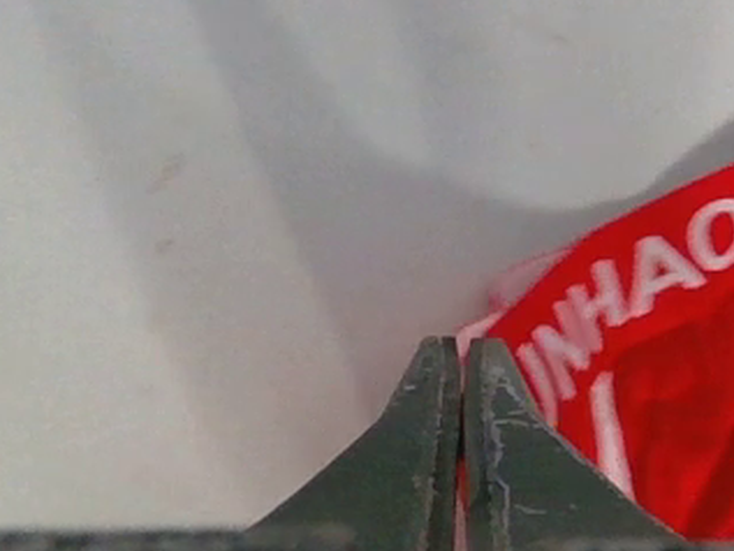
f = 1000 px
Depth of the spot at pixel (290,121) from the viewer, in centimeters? about 21.2 cm
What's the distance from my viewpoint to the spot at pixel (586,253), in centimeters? about 25.0 cm
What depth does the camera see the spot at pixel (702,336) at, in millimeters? about 270 mm
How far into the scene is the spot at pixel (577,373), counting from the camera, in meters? about 0.253 m
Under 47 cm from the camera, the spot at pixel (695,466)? yes
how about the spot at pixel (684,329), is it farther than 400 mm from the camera no
